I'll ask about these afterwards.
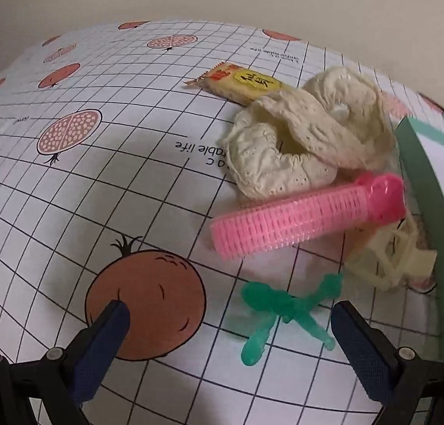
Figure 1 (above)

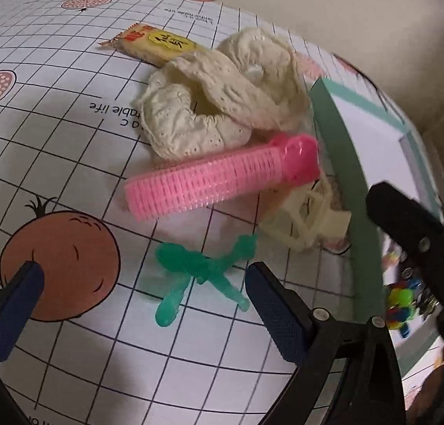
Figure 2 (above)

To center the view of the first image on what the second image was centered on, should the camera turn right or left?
right

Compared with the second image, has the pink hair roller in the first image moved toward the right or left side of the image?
right

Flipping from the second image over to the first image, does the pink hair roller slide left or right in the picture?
right

